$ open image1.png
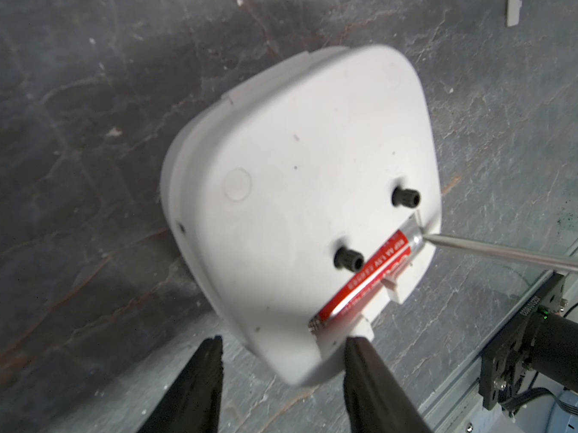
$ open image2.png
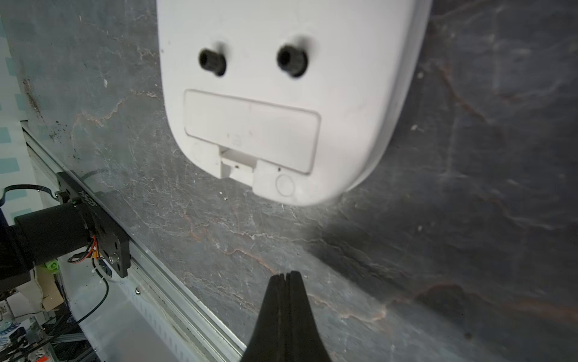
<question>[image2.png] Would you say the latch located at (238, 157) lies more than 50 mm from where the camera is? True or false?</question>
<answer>True.</answer>
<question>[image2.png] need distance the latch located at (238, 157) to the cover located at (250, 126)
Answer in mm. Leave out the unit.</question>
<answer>14</answer>
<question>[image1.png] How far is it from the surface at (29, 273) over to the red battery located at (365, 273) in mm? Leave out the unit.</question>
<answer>101</answer>
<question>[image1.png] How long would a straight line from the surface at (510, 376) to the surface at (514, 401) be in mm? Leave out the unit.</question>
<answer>72</answer>
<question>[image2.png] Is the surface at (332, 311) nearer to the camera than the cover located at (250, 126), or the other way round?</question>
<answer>cover located at (250, 126)</answer>
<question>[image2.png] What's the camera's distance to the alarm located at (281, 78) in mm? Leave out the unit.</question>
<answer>60</answer>
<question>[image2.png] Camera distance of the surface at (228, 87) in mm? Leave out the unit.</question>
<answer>70</answer>
